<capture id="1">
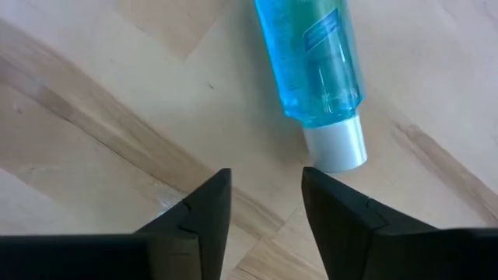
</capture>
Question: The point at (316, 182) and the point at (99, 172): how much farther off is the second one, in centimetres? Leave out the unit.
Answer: 2.1

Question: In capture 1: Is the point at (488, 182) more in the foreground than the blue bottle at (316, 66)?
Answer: No

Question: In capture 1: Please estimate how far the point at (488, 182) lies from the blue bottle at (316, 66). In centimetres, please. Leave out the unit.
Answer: 11.4

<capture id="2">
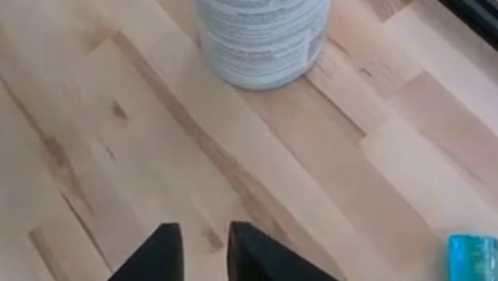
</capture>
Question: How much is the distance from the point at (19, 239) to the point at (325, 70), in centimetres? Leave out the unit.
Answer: 30.1

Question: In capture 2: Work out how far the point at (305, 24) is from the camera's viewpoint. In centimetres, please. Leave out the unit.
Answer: 37.5

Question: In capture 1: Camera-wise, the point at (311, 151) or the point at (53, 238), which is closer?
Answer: point at (53, 238)

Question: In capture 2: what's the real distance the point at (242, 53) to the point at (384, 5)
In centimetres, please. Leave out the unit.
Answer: 15.6

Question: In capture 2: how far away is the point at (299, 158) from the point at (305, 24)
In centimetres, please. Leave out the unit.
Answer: 11.1

